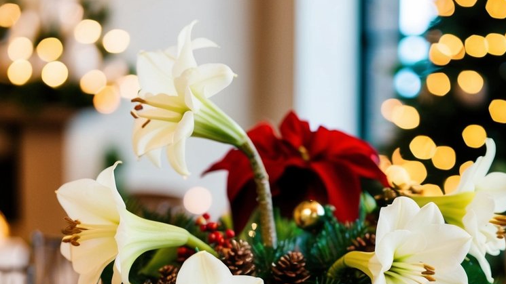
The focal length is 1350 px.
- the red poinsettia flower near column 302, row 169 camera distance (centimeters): 138
